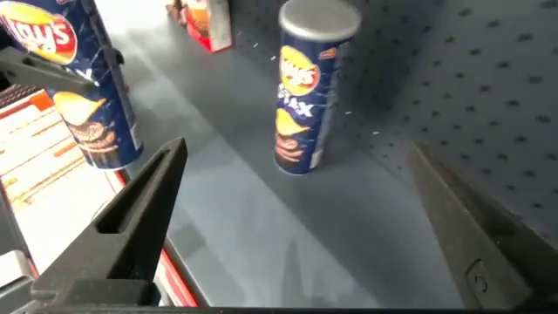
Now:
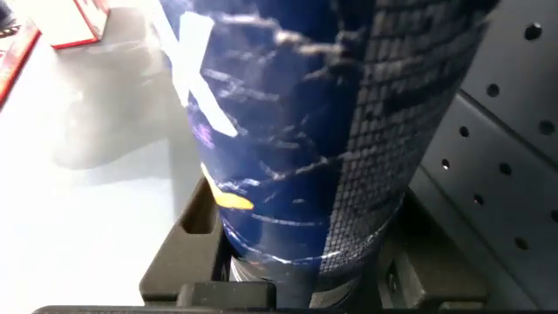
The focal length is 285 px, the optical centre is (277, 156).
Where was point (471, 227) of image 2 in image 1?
[346, 134]
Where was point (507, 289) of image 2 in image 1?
[359, 149]
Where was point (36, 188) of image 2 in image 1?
hidden
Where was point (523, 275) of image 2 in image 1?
[361, 143]
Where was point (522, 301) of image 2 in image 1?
[363, 150]
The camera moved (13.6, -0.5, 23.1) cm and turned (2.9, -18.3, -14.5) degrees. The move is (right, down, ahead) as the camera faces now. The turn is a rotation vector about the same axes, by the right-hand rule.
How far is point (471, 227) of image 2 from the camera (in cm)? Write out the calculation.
In image 1: (346, 134)
Lens distortion: small
Corrected for the turn = (346, 134) rotated by (-2.9, 18.3, 14.5) degrees = (455, 180)
Disparity in y = 180 − 227 = -47 px
Pixels from centre = 180 − 156 = 24 px
Depth = (focal length × move down − pixels from centre × move ahead) ÷ disparity = (285 × (-0.5) − 24 × 23.1) ÷ (-47) = (-142.5 − 554.4) ÷ (-47) = -696.9 ÷ (-47) = 14.8 cm
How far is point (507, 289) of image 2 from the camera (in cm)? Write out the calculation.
In image 1: (359, 149)
Lens distortion: small
Corrected for the turn = (359, 149) rotated by (-2.9, 18.3, 14.5) degrees = (468, 200)
Disparity in y = 200 − 289 = -89 px
Pixels from centre = 200 − 156 = 44 px
Depth = (focal length × move down − pixels from centre × move ahead) ÷ disparity = (285 × (-0.5) − 44 × 23.1) ÷ (-89) = (-142.5 − 1016.4) ÷ (-89) = -1158.9 ÷ (-89) = 13.0 cm
